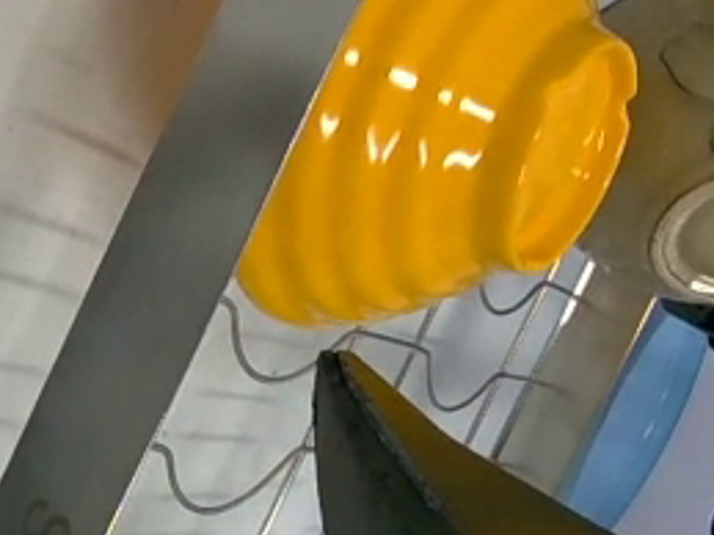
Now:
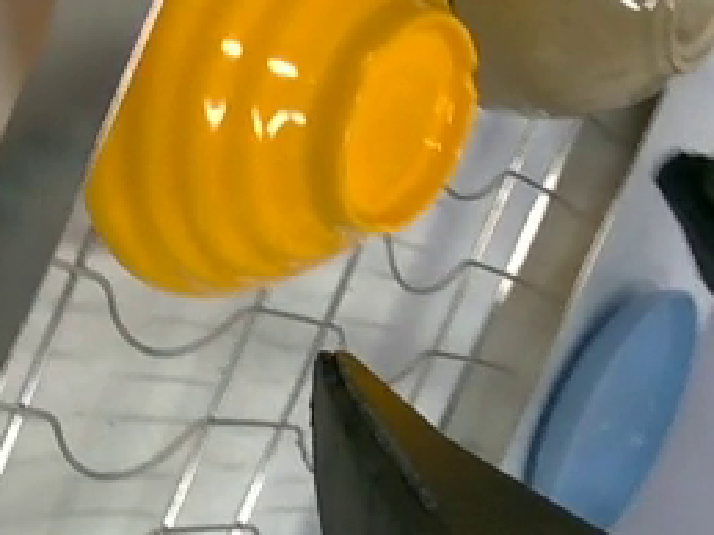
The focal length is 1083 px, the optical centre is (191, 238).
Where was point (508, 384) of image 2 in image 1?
[565, 407]
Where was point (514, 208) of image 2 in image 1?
hidden
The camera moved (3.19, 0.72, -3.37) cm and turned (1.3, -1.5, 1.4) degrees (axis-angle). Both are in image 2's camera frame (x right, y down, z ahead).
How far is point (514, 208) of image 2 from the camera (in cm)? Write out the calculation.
In image 1: hidden, so can't triangulate
Estimated depth ~ 54.6 cm
